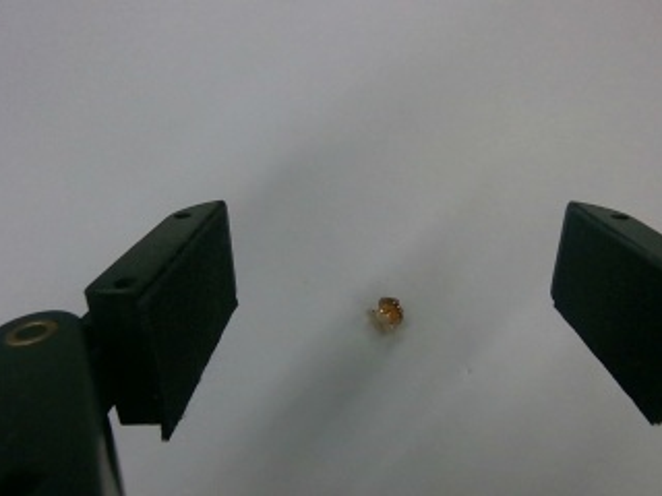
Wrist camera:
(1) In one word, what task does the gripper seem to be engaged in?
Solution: Grasping
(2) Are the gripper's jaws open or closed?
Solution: The jaws are open.
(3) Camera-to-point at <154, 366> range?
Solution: 0.074 m
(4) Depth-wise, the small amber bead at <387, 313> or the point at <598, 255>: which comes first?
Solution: The point at <598, 255>
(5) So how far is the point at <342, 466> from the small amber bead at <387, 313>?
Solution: 0.057 m
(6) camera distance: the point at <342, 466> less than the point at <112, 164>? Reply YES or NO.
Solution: YES
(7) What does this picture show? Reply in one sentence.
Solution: Two black gripper fingers are spread on either side of a tiny shiny amber-brown object on a plain, pale grey-white surface.
